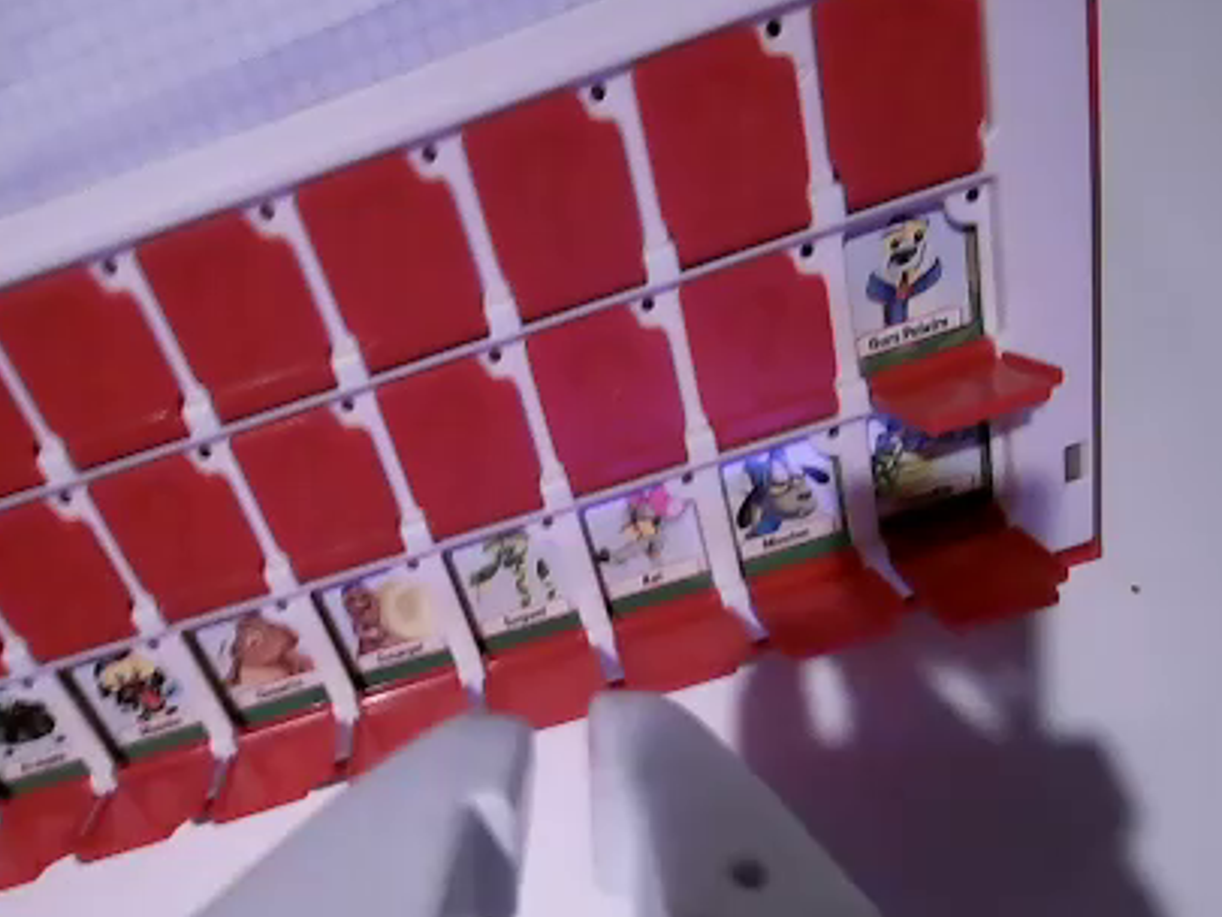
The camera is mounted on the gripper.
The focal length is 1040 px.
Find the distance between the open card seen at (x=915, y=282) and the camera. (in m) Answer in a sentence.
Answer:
Looking through the camera, the open card seen at (x=915, y=282) is about 0.207m away.
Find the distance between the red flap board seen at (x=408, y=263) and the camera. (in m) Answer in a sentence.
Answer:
Looking through the camera, the red flap board seen at (x=408, y=263) is about 0.192m away.
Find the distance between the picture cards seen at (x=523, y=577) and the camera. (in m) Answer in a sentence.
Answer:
Looking through the camera, the picture cards seen at (x=523, y=577) is about 0.238m away.
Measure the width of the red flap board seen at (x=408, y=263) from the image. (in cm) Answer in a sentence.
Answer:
The estimated width of the red flap board seen at (x=408, y=263) is 2.7cm.
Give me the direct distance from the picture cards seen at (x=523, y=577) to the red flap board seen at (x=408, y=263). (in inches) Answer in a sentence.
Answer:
In the real scene, the picture cards seen at (x=523, y=577) and the red flap board seen at (x=408, y=263) are separated by 3.0in, point to point.
